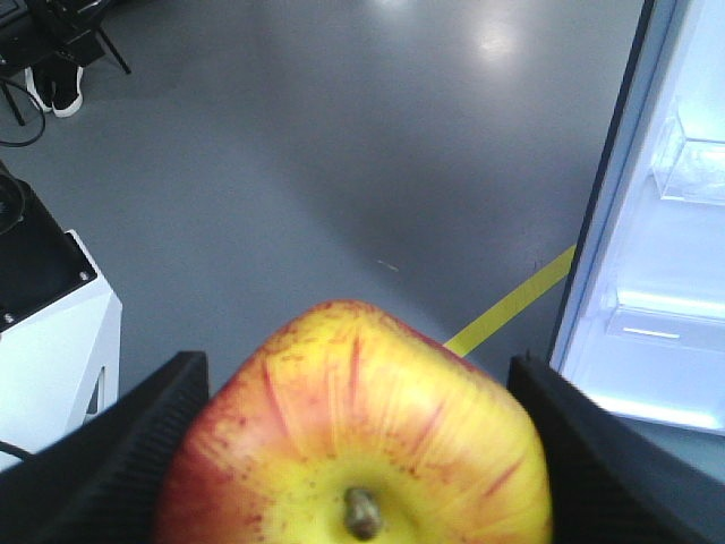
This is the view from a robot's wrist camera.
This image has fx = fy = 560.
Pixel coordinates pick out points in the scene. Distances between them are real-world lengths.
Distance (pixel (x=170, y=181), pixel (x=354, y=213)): 2.1 feet
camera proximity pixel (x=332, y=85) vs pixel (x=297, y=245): Pixel (x=297, y=245)
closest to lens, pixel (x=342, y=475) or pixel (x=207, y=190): Pixel (x=342, y=475)
